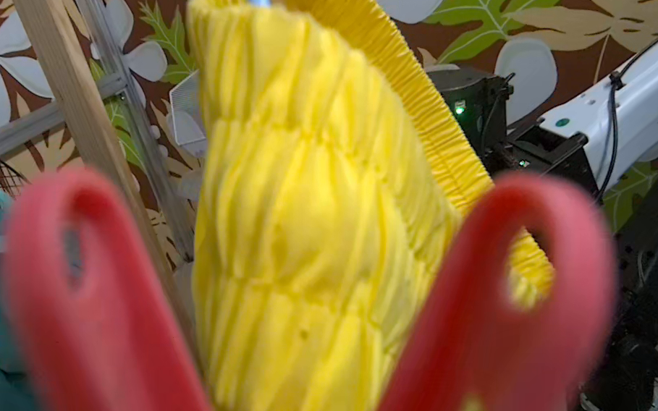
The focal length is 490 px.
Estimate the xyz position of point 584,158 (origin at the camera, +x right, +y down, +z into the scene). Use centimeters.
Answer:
(18.7, -3.3, 38.1)

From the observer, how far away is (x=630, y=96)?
39.2 centimetres

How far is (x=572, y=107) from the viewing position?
0.413 metres

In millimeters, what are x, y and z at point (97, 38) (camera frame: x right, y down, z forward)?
(-437, -294, 874)

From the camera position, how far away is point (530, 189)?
6.9cm

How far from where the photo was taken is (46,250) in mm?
53

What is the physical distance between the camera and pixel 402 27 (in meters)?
0.722

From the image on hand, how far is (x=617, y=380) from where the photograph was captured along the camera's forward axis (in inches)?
19.53

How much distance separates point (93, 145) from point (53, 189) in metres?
0.466

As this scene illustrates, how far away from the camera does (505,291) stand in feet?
0.233

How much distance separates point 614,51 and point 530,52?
0.098 metres

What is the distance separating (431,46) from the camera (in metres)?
0.725

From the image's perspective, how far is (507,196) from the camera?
7.1cm

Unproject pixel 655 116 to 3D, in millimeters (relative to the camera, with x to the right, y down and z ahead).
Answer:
(245, -63, 394)

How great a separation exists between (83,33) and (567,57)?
31.20 inches
